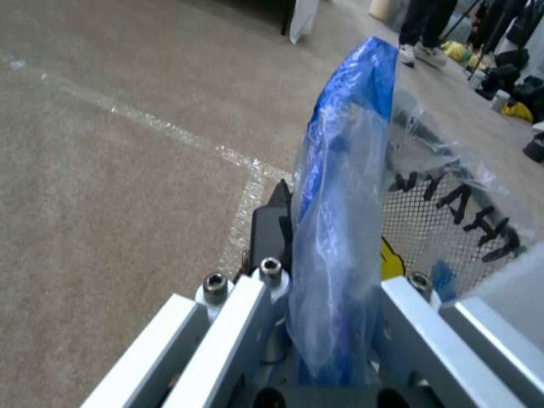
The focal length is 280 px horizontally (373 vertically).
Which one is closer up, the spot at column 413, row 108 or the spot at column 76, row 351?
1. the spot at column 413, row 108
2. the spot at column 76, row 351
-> 1. the spot at column 413, row 108
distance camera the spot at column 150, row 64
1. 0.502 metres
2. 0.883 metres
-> 2. 0.883 metres
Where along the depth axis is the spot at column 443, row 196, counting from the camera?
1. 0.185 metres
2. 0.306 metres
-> 1. 0.185 metres
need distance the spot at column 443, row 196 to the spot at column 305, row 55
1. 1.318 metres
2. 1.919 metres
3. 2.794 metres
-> 1. 1.318 metres
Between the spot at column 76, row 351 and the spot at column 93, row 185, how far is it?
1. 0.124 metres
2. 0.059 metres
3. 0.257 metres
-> 3. 0.257 metres
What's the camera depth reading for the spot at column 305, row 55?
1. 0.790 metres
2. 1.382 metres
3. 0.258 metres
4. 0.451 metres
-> 2. 1.382 metres
